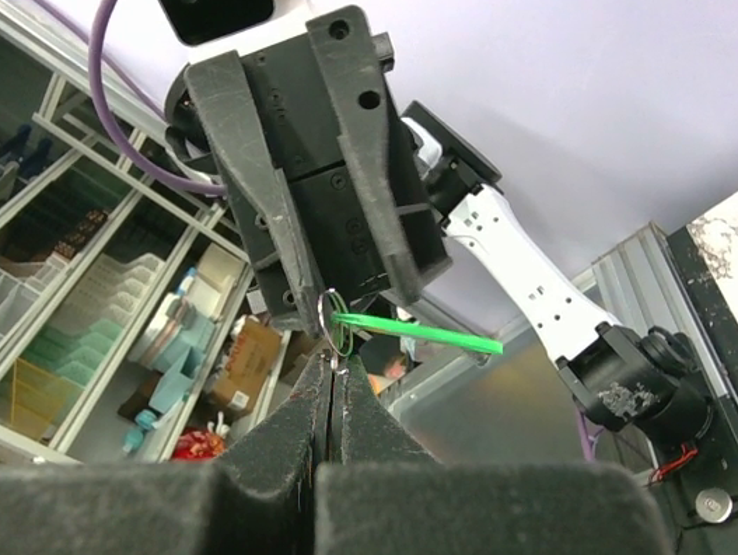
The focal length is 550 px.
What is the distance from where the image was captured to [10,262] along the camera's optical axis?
2.078 metres

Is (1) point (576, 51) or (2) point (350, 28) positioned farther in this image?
(1) point (576, 51)

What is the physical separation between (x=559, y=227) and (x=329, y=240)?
61.1 cm

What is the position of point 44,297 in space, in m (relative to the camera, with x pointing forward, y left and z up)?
(1.997, 1.201, -0.075)

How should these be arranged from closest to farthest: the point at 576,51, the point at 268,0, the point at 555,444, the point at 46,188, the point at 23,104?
the point at 268,0 → the point at 576,51 → the point at 555,444 → the point at 46,188 → the point at 23,104

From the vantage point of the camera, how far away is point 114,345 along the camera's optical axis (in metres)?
2.072

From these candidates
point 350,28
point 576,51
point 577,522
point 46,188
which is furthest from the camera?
point 46,188

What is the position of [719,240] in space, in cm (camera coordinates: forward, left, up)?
(62.3, -39.6, 4.2)

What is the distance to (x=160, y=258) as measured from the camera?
8.694ft

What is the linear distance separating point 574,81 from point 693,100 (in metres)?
0.134

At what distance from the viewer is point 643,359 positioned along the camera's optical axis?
17.73 inches

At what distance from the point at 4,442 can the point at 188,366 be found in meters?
0.713

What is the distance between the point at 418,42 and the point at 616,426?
444mm

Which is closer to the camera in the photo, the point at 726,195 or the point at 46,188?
the point at 726,195

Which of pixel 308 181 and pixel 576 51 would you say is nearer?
pixel 308 181

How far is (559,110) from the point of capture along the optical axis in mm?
646

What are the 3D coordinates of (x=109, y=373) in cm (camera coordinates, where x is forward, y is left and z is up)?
(197.9, 94.8, -35.1)

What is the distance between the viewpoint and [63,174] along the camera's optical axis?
2427mm

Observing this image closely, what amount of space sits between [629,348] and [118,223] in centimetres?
239.2

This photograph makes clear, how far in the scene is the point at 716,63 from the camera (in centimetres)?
59.2

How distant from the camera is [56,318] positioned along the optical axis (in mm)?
2139

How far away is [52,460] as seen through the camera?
1.667 m

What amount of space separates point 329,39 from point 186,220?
2.558m
